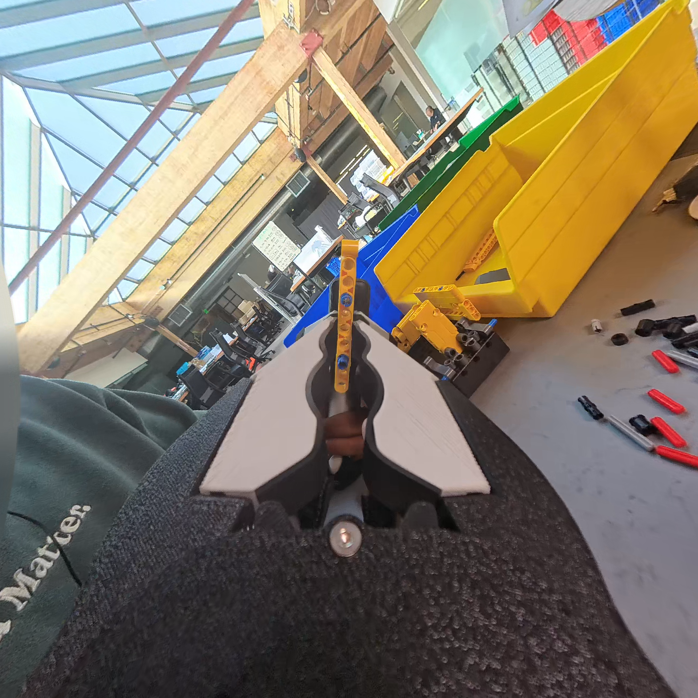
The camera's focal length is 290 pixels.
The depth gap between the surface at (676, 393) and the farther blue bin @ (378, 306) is 28.9 centimeters.
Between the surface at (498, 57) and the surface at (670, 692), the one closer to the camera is the surface at (670, 692).
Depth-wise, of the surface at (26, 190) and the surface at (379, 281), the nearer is the surface at (379, 281).
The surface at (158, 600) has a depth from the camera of 4.4 centimeters.
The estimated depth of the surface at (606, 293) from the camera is 22.2 centimeters.
